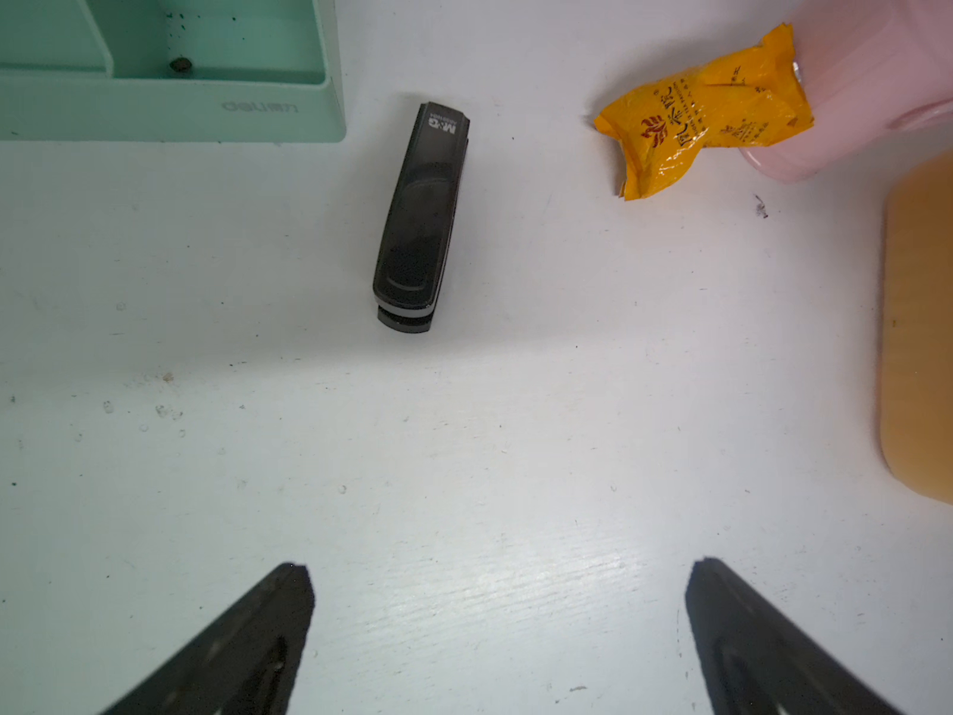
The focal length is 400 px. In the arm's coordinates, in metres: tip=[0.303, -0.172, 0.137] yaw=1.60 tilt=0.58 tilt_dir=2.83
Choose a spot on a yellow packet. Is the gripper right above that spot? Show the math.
Yellow packet: at (729, 102)
Where the gripper would land: (454, 468)
Error right in the image ≈ 0.141 m
Error up in the image ≈ 0.184 m
Image right, in the arm's axes = (cos(yaw), sin(yaw)) = (cos(1.60), sin(1.60)) = (-0.029, 1.000)
Image up, in the arm's axes = (-sin(yaw), cos(yaw)) = (-1.000, -0.029)
Move = error right · image right + error up · image up = 0.141 · (-0.029, 1.000) + 0.184 · (-1.000, -0.029) = (-0.188, 0.136) m
Target = tip + move = (0.303, -0.172) + (-0.188, 0.136) = (0.115, -0.036) m
Distance to move = √((-0.188)² + 0.136²) = 0.232 m
Lined up (within 0.02 m)? 0.232 ≥ 0.02, so no
